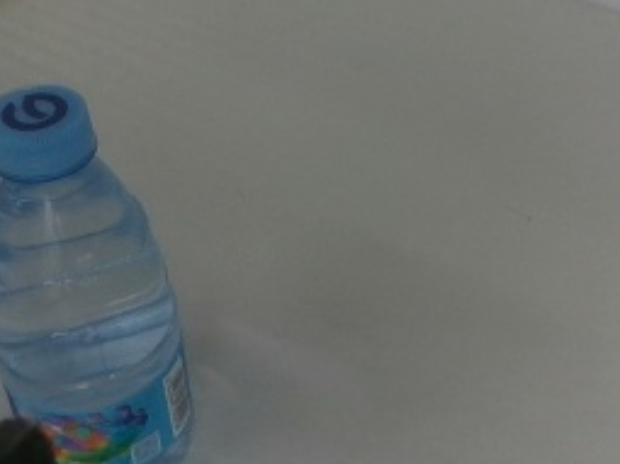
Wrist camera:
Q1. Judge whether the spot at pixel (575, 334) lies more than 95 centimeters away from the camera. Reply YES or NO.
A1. NO

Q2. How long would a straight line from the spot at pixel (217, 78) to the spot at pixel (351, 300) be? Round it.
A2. 19 centimeters

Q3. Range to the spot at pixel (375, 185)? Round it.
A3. 57 centimeters

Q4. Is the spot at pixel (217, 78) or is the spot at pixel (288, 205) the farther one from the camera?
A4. the spot at pixel (217, 78)

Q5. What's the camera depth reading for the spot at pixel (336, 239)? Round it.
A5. 53 centimeters

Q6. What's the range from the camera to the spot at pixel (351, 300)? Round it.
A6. 50 centimeters

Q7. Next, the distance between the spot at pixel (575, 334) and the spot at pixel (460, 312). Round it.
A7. 5 centimeters

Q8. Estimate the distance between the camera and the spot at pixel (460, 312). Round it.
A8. 50 centimeters

